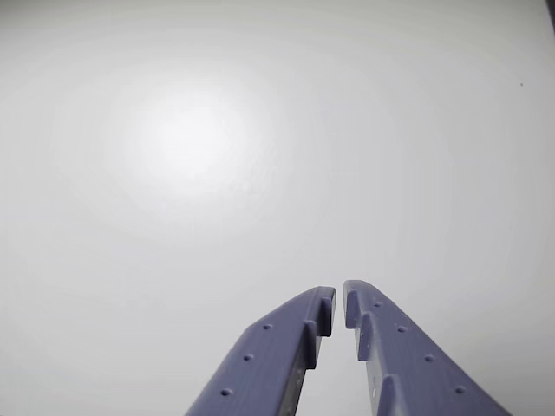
the spot at (434, 109) depth: 0.292 m.
the spot at (221, 231) observed depth: 0.290 m.
depth of the spot at (292, 169): 0.292 m.
the spot at (364, 338) camera distance: 0.118 m.
the spot at (467, 162) distance from viewpoint: 0.291 m.
the spot at (68, 58) ↔ the spot at (187, 398) distance: 0.258 m.
the spot at (187, 398) depth estimate: 0.284 m.
